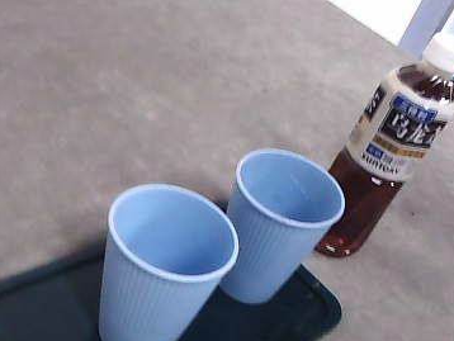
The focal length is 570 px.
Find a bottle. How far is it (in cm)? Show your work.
Position in the image: (414, 102)
Edges: (357, 123), (416, 163)
Span in the image = √((416 − 357)² + (163 − 123)²) = 71 px
Physical span ≈ 5.8 cm
Depth = focal length × physical span / span in the image = 570 × 5.8 / 71 = 46.6 cm
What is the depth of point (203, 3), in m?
0.898
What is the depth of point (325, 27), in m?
0.962
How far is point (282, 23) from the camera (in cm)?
92.5
